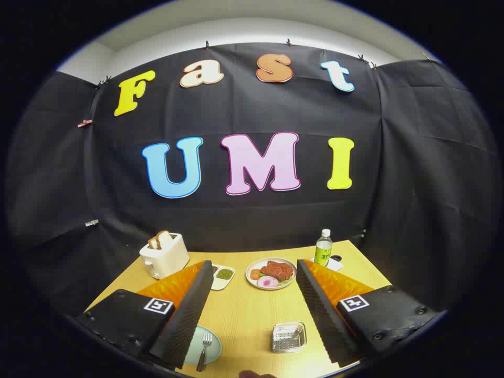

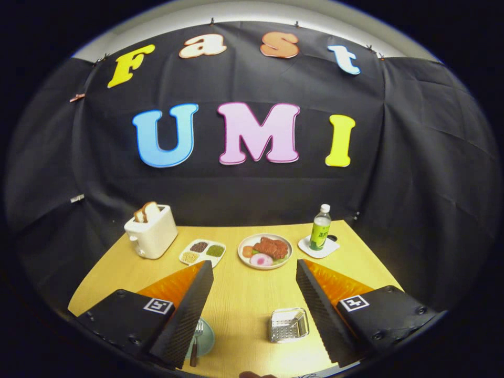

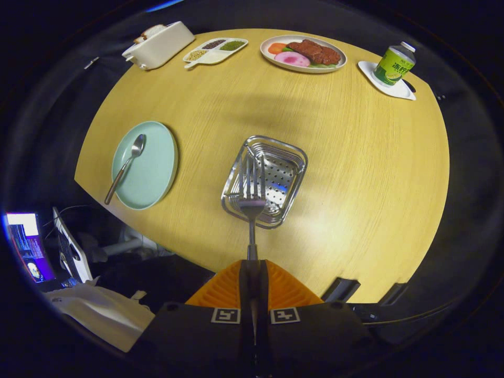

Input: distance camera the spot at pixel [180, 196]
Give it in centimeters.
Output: 30.8 cm
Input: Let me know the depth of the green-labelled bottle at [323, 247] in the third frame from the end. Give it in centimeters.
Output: 55.8 cm
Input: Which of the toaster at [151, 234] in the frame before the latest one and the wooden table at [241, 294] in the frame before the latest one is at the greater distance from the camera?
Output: the toaster
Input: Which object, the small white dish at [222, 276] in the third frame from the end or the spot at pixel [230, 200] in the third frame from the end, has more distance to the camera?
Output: the spot at pixel [230, 200] in the third frame from the end
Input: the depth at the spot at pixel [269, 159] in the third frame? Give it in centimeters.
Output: 25.4 cm
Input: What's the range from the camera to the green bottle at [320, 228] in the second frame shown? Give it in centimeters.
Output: 55.5 cm
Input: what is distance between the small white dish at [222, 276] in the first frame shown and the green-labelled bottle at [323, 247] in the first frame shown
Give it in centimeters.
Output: 42.2 cm
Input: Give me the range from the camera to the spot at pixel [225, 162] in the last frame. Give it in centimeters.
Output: 29.5 cm
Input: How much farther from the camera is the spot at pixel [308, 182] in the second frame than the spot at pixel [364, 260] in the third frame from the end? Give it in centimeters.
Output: 26.7 cm
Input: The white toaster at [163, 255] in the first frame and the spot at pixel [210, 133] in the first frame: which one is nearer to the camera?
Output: the white toaster at [163, 255] in the first frame
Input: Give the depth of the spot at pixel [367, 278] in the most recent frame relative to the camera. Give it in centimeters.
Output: 23.3 cm
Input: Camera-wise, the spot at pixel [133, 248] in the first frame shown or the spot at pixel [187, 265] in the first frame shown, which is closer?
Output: the spot at pixel [187, 265] in the first frame shown
